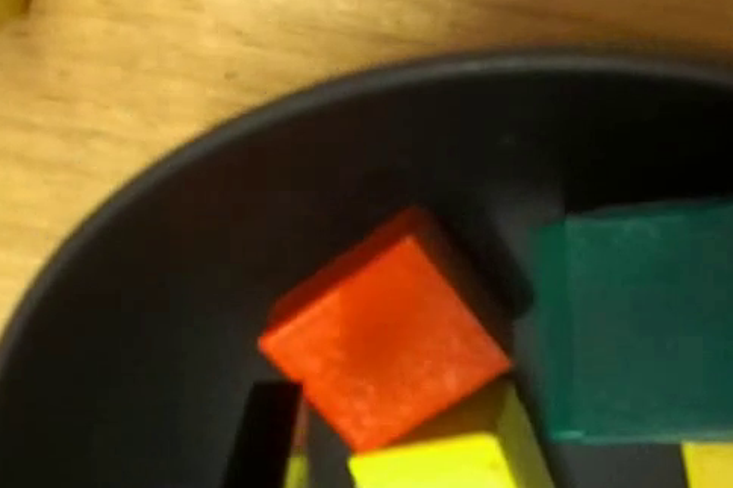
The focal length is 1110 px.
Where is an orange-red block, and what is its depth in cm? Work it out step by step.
Location: (382, 341)
Opposite edges: (330, 264), (436, 416)
Size in pixels = sqrt((436 - 330)**2 + (416 - 264)**2) = 185 px
Physical size ~ 2.9 cm
Depth = focal length * physical size / size in pixels = 1110 * 2.9 / 185 = 17.4 cm
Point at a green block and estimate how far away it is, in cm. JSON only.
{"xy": [662, 315], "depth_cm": 15.6}
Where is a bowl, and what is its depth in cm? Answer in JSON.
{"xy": [429, 152], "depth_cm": 16.8}
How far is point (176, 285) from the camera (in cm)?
17.0
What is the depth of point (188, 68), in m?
0.194
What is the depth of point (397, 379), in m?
0.174
